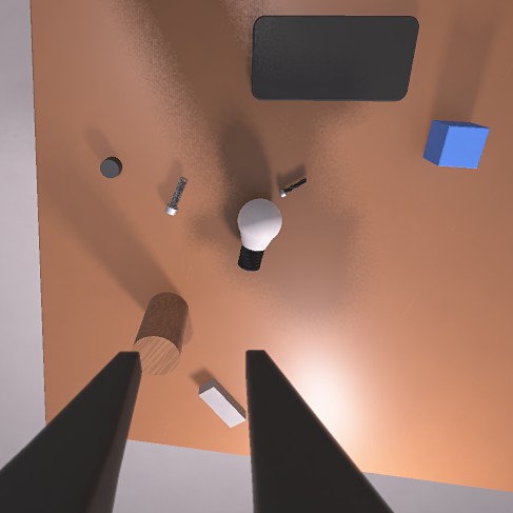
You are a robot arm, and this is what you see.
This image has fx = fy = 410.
the spot at 180,292 lateral side relative to the gripper: left
required TCP move to reach the phone: right: 4.3 inches, up: 2.6 inches, forward: 12.6 inches
the cap ahead of fingertips along the tool axis: 12.4 inches
sideways move to the bolt near 292,188: right: 3.2 inches
remaining stroke from the jaw tips to the cylinder: 9.5 inches
lateral correction for the cylinder: left: 2.2 inches
end effector aim correction toward the spot at 153,57: left: 2.2 inches, up: 2.6 inches
